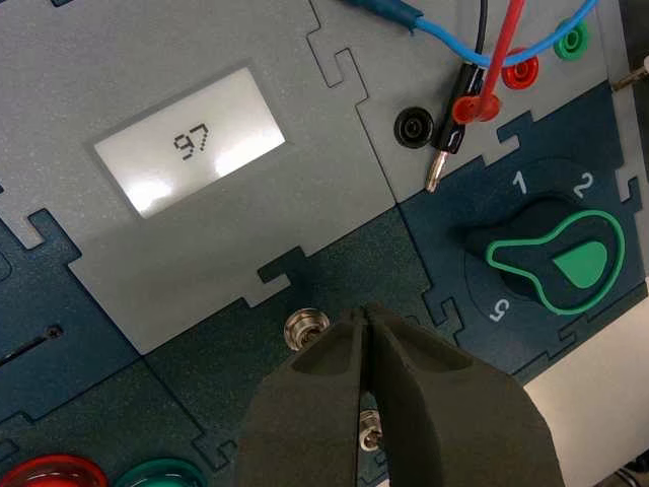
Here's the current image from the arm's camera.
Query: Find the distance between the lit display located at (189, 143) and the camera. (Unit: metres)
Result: 0.131 metres
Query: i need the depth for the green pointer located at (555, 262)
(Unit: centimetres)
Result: 15.9 centimetres
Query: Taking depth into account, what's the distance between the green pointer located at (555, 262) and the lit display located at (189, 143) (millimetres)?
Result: 133 millimetres
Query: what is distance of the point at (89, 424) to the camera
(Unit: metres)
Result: 0.145 metres
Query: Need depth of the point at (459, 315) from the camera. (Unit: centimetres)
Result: 18.0 centimetres
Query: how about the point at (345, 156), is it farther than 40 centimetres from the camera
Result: no
